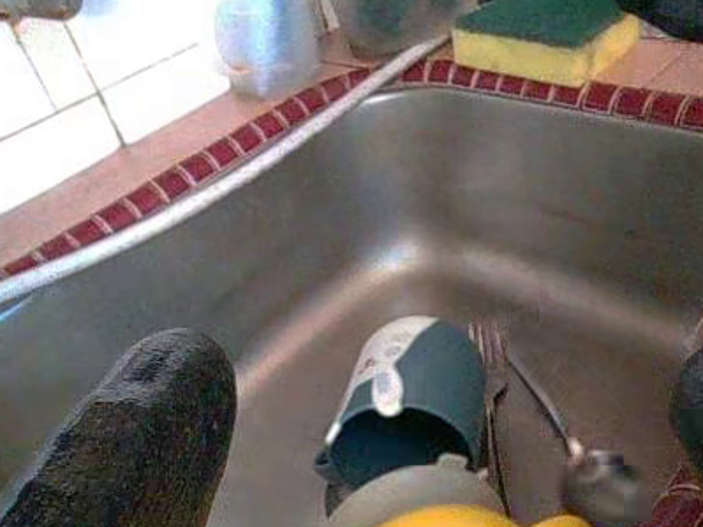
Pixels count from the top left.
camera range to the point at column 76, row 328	38.9 cm
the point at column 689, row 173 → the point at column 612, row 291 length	9.9 cm
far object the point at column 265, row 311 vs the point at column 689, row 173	the point at column 265, row 311
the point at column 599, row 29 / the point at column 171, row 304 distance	29.4 cm
